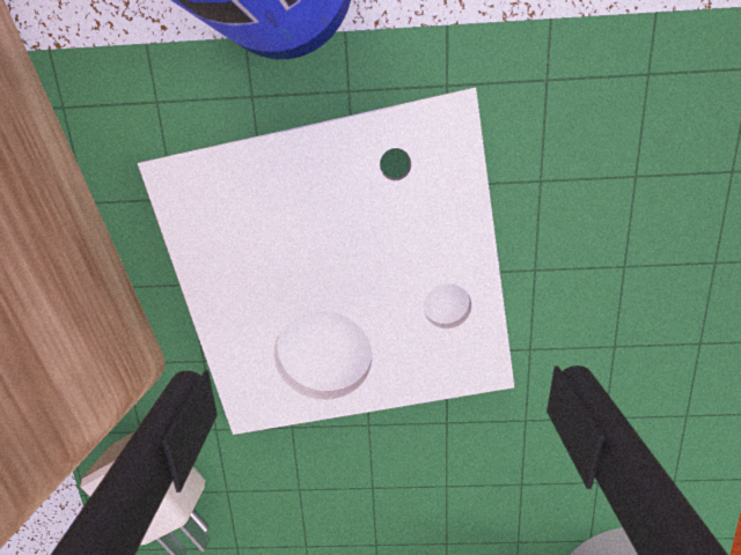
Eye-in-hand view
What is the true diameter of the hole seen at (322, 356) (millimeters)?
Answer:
38 mm
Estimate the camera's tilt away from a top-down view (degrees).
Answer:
17 deg
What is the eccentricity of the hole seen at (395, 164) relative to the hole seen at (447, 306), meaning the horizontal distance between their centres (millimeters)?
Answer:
54 mm
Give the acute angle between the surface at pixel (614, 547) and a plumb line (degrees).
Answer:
0 deg
